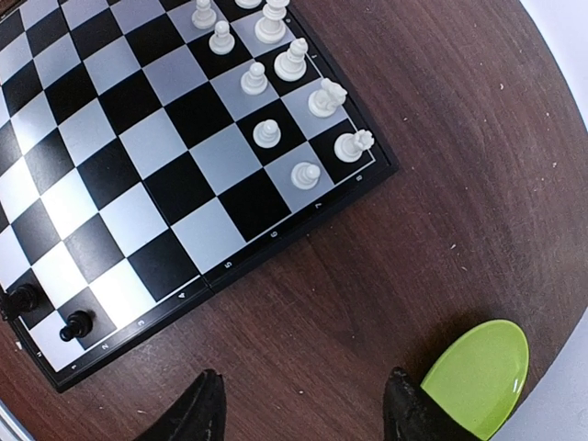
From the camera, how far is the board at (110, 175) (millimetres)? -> 157 millimetres
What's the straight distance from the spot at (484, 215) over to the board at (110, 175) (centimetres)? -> 28.1 centimetres
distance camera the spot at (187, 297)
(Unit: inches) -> 6.6 inches
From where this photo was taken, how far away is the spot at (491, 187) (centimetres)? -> 23.8 centimetres
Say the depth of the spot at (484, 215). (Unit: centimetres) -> 23.6 centimetres
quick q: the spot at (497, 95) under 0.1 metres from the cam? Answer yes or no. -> no
